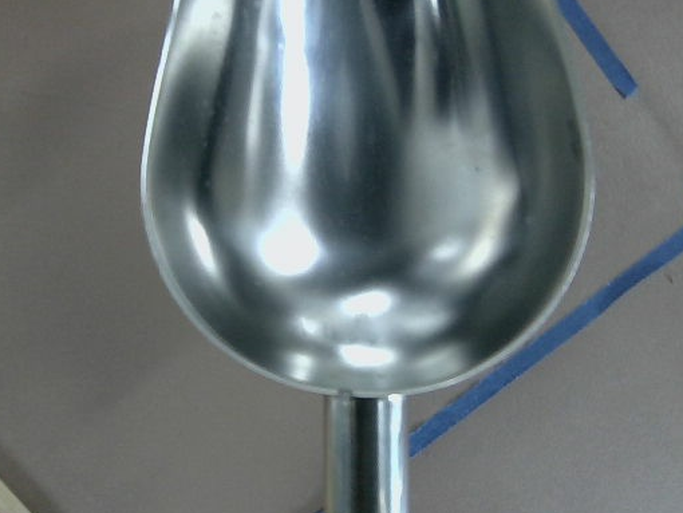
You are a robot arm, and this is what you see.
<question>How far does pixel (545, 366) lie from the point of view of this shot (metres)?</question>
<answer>0.304 m</answer>
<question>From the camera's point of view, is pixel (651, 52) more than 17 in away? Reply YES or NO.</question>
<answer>NO</answer>
